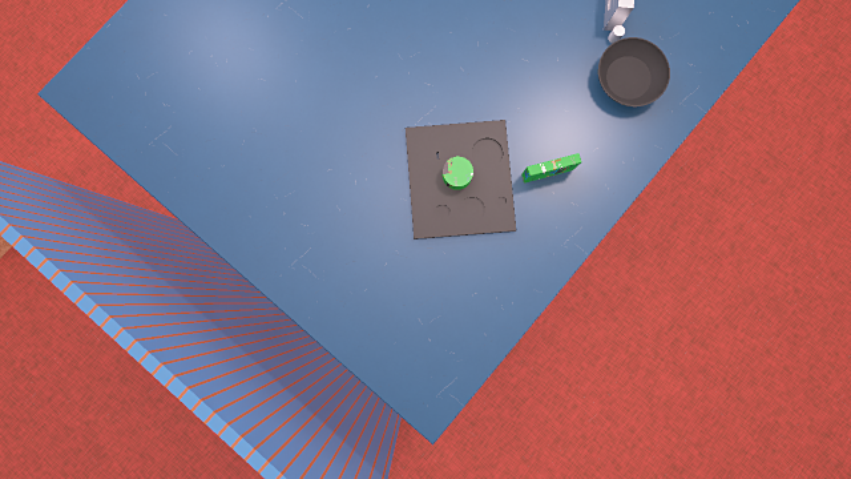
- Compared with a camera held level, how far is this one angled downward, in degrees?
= 84
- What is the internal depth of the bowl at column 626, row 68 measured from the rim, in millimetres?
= 25
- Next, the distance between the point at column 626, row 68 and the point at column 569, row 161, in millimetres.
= 218
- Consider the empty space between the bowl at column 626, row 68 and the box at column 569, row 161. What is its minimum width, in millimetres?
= 119
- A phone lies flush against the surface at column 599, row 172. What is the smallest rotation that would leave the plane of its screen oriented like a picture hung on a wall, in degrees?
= 90
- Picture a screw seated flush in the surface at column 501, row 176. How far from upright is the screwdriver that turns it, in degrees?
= 0
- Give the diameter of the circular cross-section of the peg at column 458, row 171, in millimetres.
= 50
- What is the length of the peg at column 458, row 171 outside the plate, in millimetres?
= 28
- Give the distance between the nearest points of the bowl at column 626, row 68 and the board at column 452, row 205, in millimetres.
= 168
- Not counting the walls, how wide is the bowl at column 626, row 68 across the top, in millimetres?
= 117
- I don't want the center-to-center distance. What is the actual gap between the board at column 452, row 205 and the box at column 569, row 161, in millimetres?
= 19
